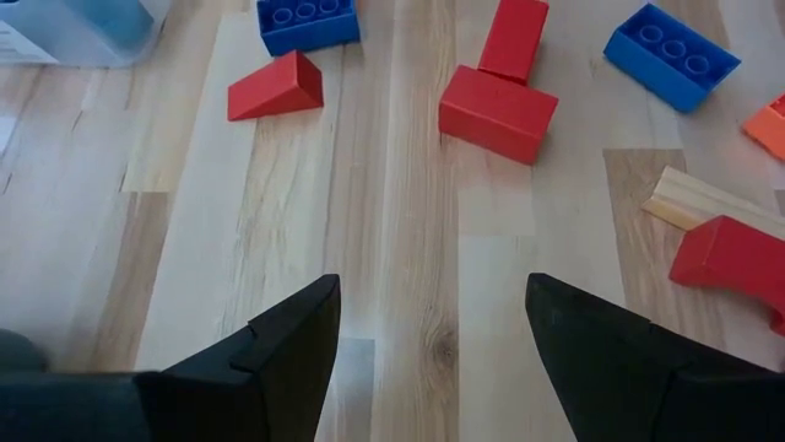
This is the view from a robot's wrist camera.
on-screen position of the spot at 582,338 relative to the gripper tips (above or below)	Below.
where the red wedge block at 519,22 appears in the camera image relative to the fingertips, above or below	Above.
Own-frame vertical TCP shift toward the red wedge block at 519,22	Up.
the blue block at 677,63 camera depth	23.4 cm.
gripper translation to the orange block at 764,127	19.7 cm to the right, 3.2 cm up, 13.1 cm forward.
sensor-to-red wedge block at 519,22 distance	23.6 cm.
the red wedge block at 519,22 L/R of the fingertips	Right.
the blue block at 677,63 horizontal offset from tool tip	15.7 cm to the right.
